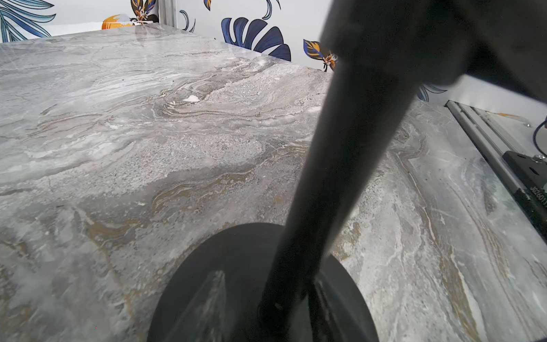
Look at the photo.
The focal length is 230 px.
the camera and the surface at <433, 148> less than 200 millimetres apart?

Nope

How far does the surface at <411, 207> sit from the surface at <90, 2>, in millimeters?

651 millimetres

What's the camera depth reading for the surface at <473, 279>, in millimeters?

178 millimetres

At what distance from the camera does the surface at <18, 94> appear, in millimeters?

232 millimetres

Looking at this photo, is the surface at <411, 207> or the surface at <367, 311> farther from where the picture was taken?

The surface at <411, 207>

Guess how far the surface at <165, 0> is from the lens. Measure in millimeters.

573 millimetres

